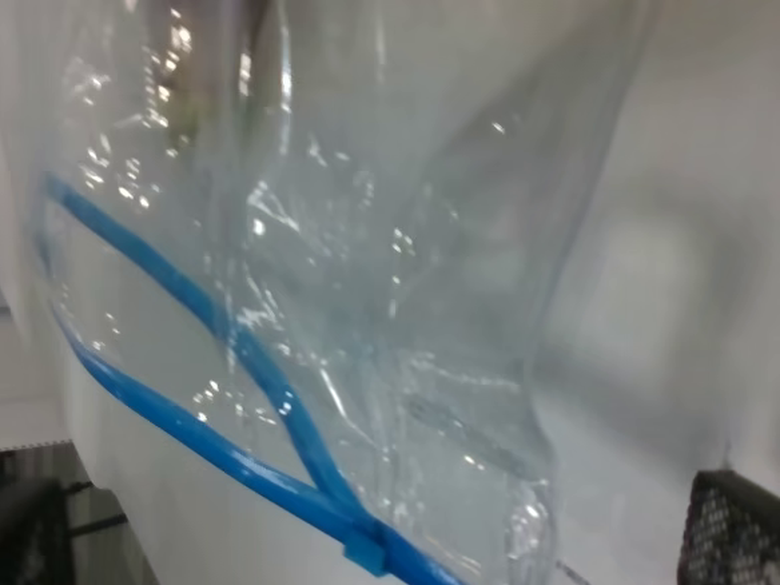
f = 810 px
How far forward until the jaws are level with the bag at column 366, row 267?
Answer:
About 12.8 cm
The small blue slider at column 366, row 550 relative to the end effector axis, up/down, as seen from the wrist camera?
Answer:
Down: 4.2 cm
Suppose you drive the end effector forward by 2 cm. Would you still come up short of the small blue slider at column 366, row 550? Return a boolean.
Answer:
True
